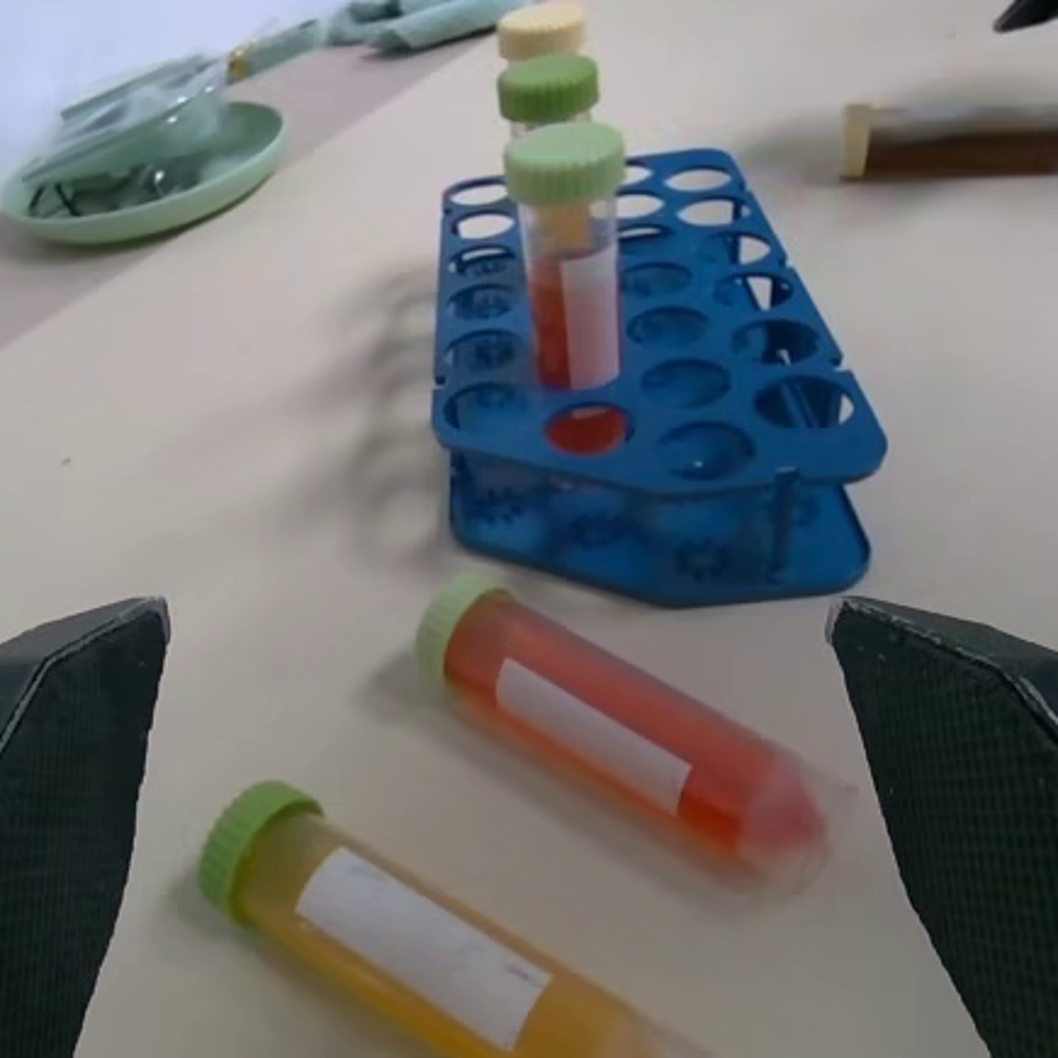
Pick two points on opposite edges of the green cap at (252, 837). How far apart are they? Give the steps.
True span ~ 3.1 cm
Opposite edges: (208, 898), (290, 786)
Apparent span = sqrt((290 - 208)**2 + (898 - 786)**2) = 139 px
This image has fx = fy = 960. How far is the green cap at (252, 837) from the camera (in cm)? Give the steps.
Distance from the camera = focal length * true span / apparent span = 960 * 3.1 / 139 = 21.4 cm
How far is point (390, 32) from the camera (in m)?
0.760
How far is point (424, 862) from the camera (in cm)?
23.3
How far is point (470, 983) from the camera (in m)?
0.188
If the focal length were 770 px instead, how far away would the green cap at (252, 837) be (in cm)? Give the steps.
Distance from the camera = focal length * true span / apparent span = 770 * 3.1 / 139 = 17.2 cm
